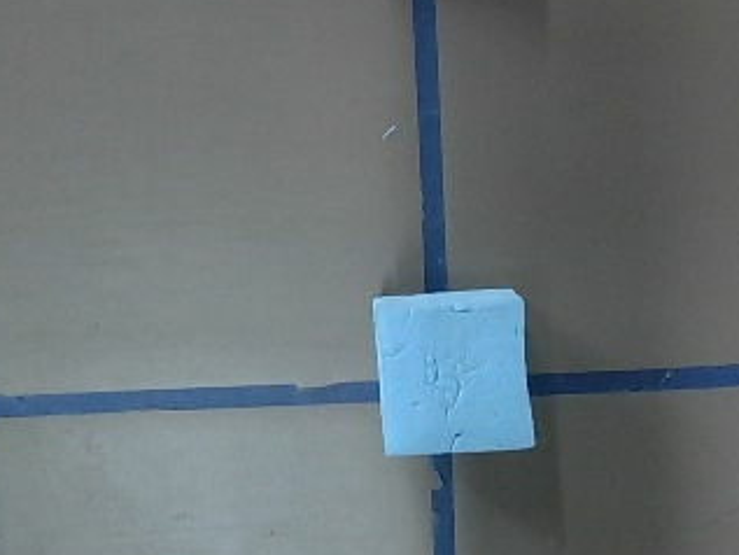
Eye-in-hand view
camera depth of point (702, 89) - 46.6 centimeters
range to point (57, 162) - 47.4 centimeters
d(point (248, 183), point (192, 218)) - 2.9 centimeters
